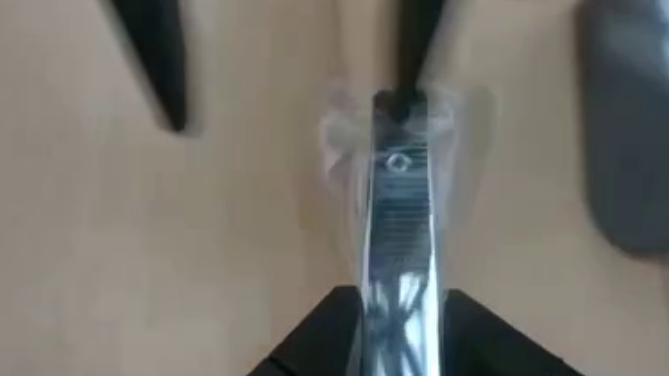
Q1. What's the range from the camera to the spot at column 523, row 299?
A1. About 7.6 inches

Q2. Check whether the spot at column 6, row 153 lies at a greater depth than the spot at column 569, row 77. (yes/no)
A2. No

Q3. camera to the spot at column 208, row 282 distance pls
A3. About 6.9 inches

